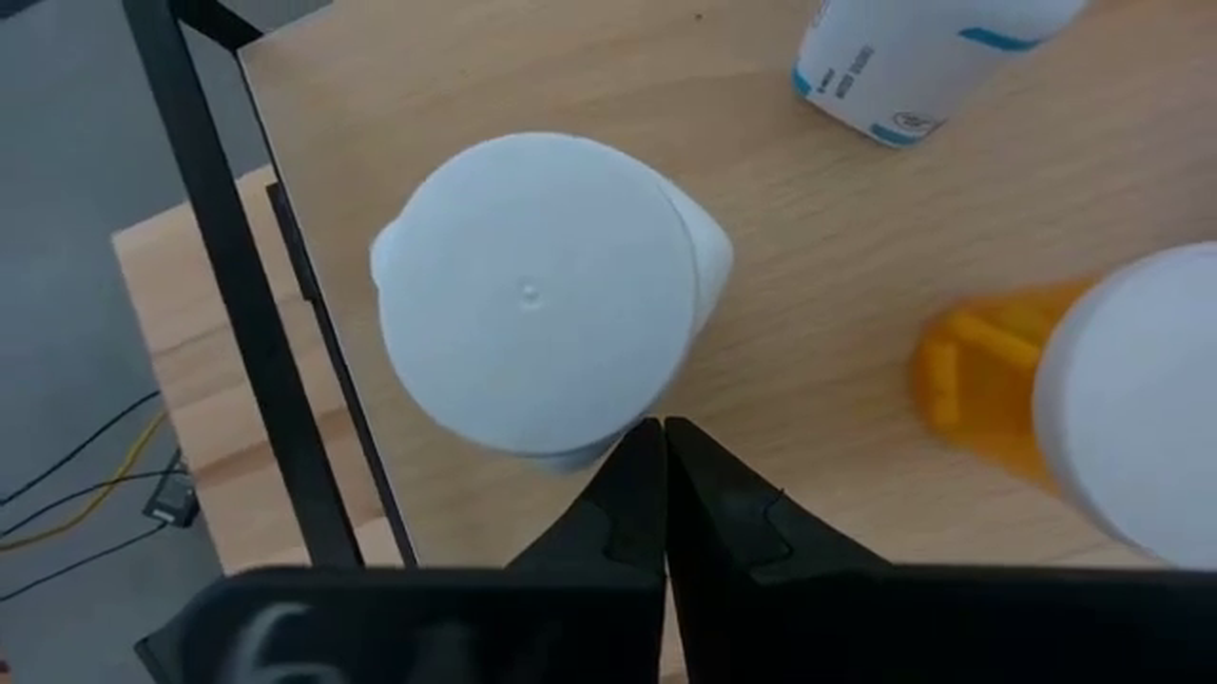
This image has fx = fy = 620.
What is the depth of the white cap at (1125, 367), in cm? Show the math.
True size ~ 3.7 cm
Edges: (1125, 268), (1125, 538)
Apparent size = 538 - 268 = 270 px
Depth = focal length * true size / apparent size = 620 * 3.7 / 270 = 8.5 cm
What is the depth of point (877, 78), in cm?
11.7
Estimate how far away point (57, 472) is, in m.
1.29
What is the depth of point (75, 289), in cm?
130.5
